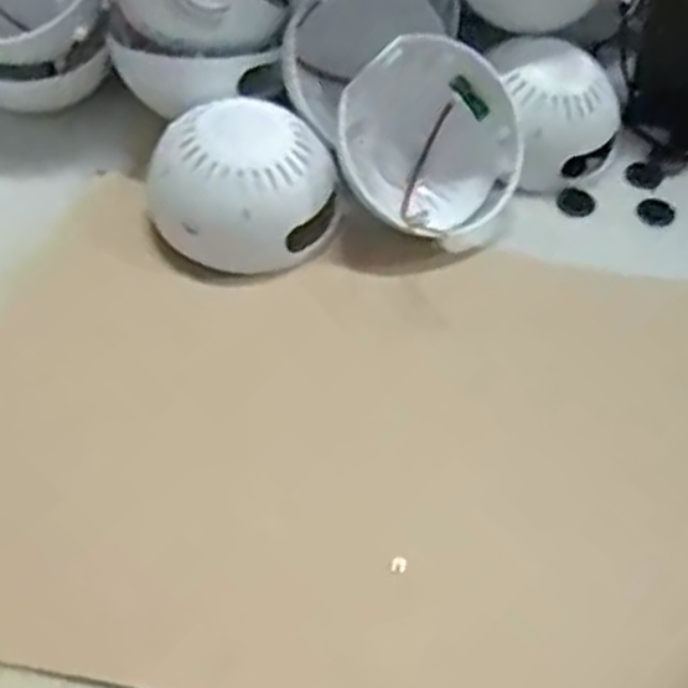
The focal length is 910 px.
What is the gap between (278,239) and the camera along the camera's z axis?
1.857 ft

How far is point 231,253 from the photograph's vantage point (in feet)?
1.855

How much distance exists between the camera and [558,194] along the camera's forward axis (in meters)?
0.622

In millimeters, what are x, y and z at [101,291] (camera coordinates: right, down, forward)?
(-136, -27, 558)

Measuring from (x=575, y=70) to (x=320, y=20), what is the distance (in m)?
0.172

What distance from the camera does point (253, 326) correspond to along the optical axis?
54.4 centimetres

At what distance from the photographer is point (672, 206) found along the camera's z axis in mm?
617

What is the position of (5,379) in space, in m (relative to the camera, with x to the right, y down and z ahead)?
(-0.180, 0.022, 0.531)

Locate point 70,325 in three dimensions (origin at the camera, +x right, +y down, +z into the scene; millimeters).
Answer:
(-150, -8, 546)

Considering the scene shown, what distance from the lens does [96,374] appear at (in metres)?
0.532

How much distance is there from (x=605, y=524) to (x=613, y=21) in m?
0.360

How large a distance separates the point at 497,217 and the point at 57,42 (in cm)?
29.5

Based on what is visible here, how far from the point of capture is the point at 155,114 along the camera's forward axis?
0.649 m

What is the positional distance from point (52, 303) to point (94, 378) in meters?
0.055

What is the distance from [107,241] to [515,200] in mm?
260

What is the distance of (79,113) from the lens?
0.653m

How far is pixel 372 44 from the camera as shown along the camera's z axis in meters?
0.636

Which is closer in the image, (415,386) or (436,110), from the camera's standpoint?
(415,386)

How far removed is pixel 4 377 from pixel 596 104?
411 millimetres
